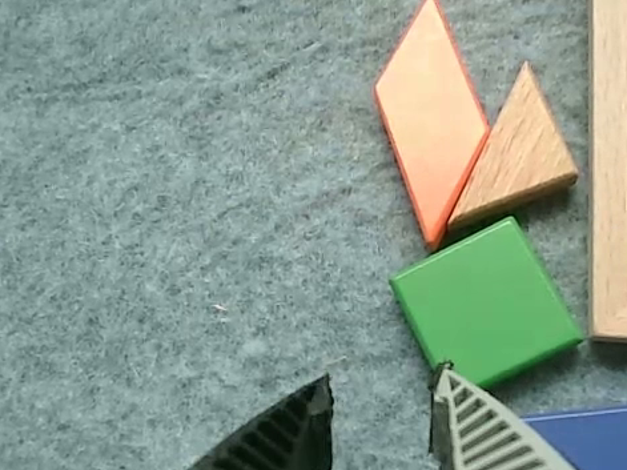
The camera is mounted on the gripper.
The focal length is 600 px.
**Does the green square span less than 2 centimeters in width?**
No.

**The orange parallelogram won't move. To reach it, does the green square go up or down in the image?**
Up.

